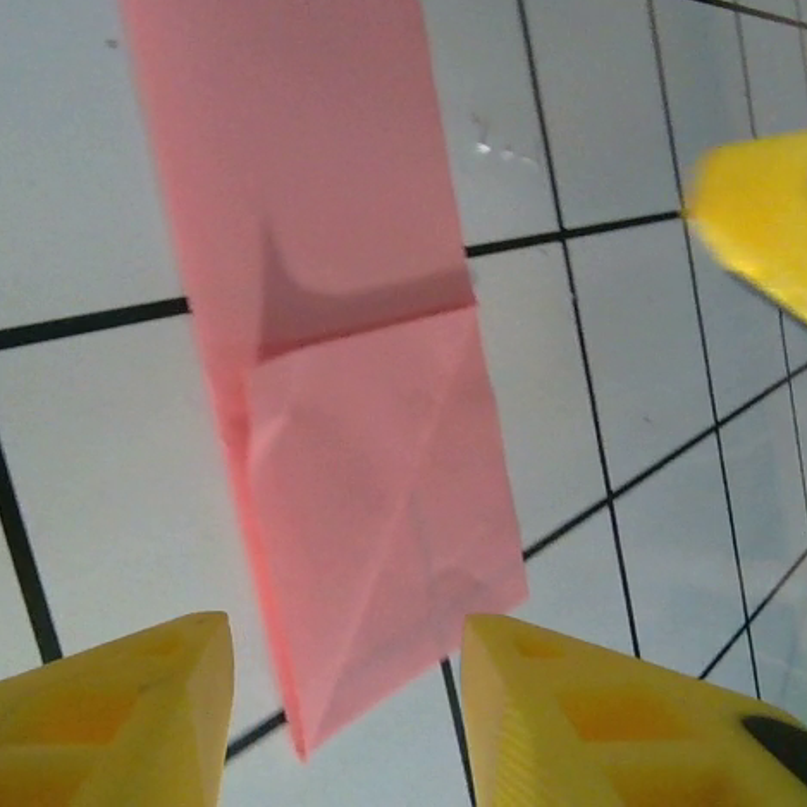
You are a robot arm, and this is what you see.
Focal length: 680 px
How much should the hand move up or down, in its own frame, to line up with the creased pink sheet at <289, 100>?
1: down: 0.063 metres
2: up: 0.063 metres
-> 2
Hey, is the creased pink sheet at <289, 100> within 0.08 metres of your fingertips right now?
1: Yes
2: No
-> 2
